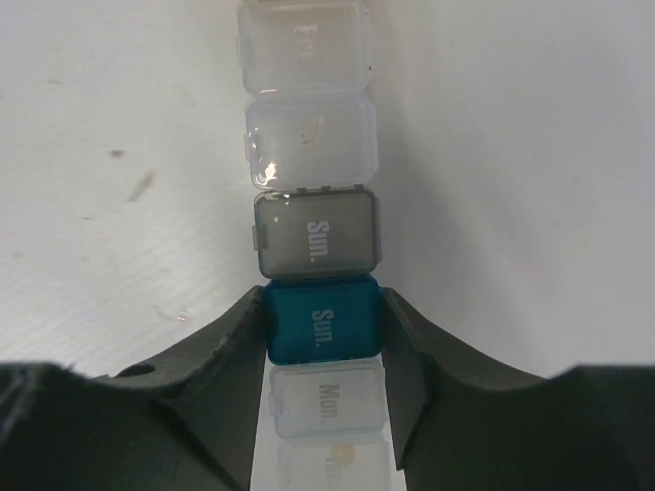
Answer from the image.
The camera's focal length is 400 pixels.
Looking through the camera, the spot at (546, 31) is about 15.4 cm away.
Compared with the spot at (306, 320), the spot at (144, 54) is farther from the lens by 2.6 cm.
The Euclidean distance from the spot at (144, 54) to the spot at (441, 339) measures 15.1 cm.
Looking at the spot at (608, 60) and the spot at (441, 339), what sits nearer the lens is the spot at (441, 339).
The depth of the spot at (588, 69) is 15.7 cm.
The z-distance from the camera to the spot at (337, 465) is 13.8 cm.
